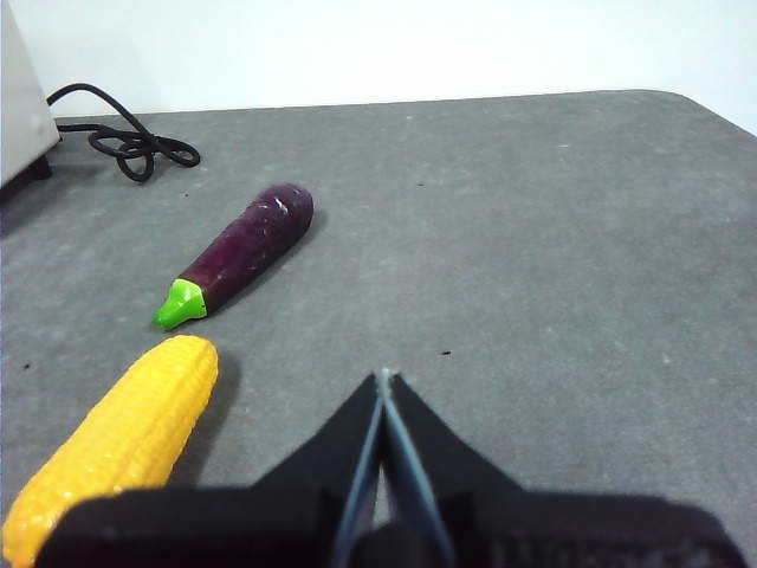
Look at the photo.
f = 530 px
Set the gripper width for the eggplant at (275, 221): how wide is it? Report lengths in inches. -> Around 1.4 in, I'd say.
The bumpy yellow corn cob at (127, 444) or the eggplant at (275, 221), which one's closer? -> That would be the bumpy yellow corn cob.
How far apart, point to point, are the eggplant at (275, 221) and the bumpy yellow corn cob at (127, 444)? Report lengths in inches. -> I'd say 8.1 in.
